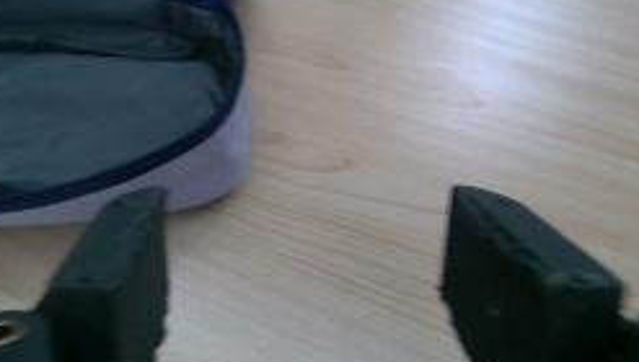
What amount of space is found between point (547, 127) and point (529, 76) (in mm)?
35

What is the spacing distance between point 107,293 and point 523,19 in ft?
1.023

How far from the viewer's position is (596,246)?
0.239 metres

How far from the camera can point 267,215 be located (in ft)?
0.745

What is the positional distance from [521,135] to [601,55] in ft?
0.273

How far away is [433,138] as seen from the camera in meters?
0.264

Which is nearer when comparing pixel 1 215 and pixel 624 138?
pixel 1 215

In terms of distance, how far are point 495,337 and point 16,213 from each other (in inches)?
6.80

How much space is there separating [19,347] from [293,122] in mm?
205

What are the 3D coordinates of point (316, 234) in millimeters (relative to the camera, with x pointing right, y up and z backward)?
(-2, -21, -225)

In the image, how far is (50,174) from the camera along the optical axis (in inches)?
8.41

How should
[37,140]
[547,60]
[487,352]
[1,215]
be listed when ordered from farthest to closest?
[547,60], [37,140], [1,215], [487,352]

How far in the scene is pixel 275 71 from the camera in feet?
0.914

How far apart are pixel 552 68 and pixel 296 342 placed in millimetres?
201

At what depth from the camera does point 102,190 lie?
193 mm

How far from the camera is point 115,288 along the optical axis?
2.61 inches

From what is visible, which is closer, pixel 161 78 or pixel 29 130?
pixel 29 130

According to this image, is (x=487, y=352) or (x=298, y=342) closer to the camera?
(x=487, y=352)

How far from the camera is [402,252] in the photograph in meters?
0.226

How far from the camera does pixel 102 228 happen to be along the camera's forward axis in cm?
8.0

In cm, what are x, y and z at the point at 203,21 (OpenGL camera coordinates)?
(-5.3, 7.2, -25.2)

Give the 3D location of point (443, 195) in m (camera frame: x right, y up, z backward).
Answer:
(0.052, -0.006, -0.246)

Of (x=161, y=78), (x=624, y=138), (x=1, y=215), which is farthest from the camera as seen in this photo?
(x=624, y=138)
